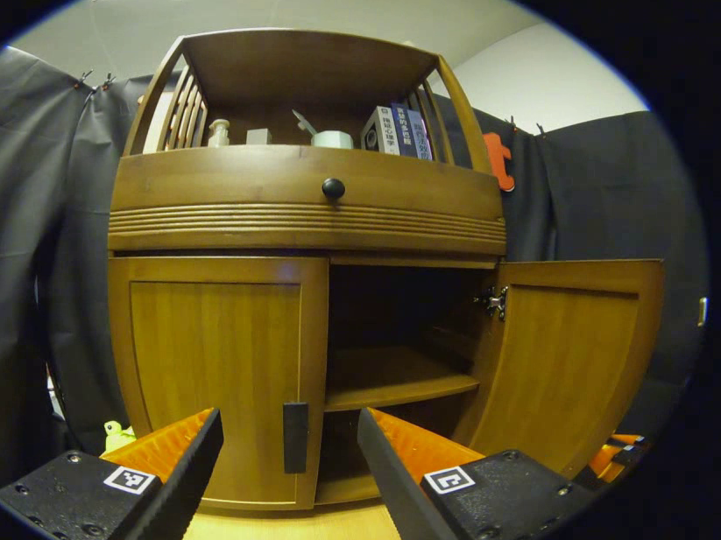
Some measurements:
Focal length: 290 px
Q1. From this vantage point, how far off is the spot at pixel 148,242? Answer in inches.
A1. 9.6in

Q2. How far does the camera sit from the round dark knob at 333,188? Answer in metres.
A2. 0.290m

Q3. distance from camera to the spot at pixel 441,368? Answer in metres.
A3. 0.460m

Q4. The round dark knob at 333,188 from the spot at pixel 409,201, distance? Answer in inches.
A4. 3.8in

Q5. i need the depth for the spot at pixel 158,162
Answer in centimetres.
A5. 24.5cm

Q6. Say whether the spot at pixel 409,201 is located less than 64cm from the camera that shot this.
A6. yes

